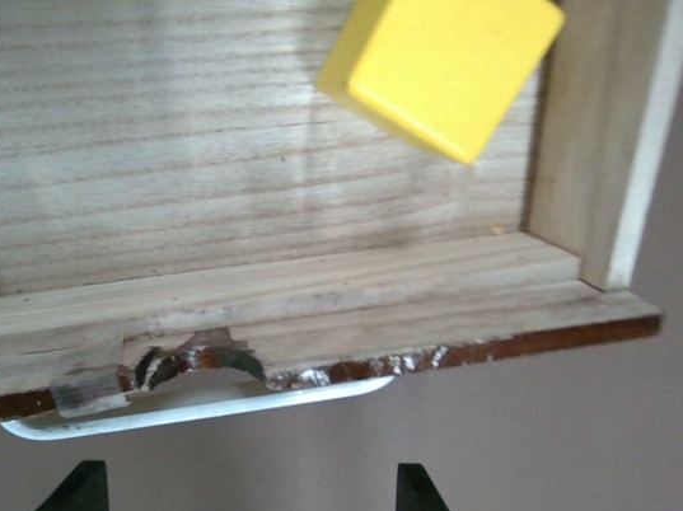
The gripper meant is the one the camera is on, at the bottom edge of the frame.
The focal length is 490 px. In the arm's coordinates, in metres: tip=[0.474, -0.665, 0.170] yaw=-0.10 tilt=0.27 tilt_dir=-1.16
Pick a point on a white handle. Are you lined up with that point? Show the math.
White handle: pixel (200, 411)
Going straight down, the gripper lands at: (239, 414)
Offset right in the image ≈ -0.016 m
Offset up in the image ≈ 0.002 m
Image right, in the arm's axes = (cos(yaw), sin(yaw)) = (cos(-0.10), sin(-0.10)) = (0.995, -0.100)
Image up, in the arm's axes = (-sin(yaw), cos(yaw)) = (0.100, 0.995)
Move = offset right × image right + offset up × image up = -0.016 × (0.995, -0.100) + 0.002 × (0.100, 0.995) = (-0.016, 0.004) m
Target = tip + move = (0.474, -0.665) + (-0.016, 0.004) = (0.458, -0.661) m
Distance to move = √((-0.016)² + 0.004²) = 0.016 m
Lined up (within 0.02 m)? 0.016 < 0.02, so yes
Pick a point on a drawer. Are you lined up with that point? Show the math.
Drawer: pixel (124, 167)
Going straight down, the gripper lands at: (239, 414)
Offset right in the image ≈ -0.039 m
Offset up in the image ≈ 0.105 m
Image right, in the arm's axes = (cos(yaw), sin(yaw)) = (cos(-0.10), sin(-0.10)) = (0.995, -0.100)
Image up, in the arm's axes = (-sin(yaw), cos(yaw)) = (0.100, 0.995)
Move = offset right × image right + offset up × image up = -0.039 × (0.995, -0.100) + 0.105 × (0.100, 0.995) = (-0.028, 0.108) m
Target = tip + move = (0.474, -0.665) + (-0.028, 0.108) = (0.446, -0.557) m
Distance to move = √((-0.028)² + 0.108²) = 0.112 m
Lined up (within 0.02 m)? 0.112 ≥ 0.02, so no
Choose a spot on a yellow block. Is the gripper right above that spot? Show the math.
Yellow block: pixel (441, 71)
Going straight down, the gripper lands at: (239, 414)
Offset right in the image ≈ 0.062 m
Offset up in the image ≈ 0.132 m
Image right, in the arm's axes = (cos(yaw), sin(yaw)) = (cos(-0.10), sin(-0.10)) = (0.995, -0.100)
Image up, in the arm's axes = (-sin(yaw), cos(yaw)) = (0.100, 0.995)
Move = offset right × image right + offset up × image up = 0.062 × (0.995, -0.100) + 0.132 × (0.100, 0.995) = (0.075, 0.125) m
Target = tip + move = (0.474, -0.665) + (0.075, 0.125) = (0.549, -0.540) m
Distance to move = √(0.075² + 0.125²) = 0.146 m
Lined up (within 0.02 m)? 0.146 ≥ 0.02, so no
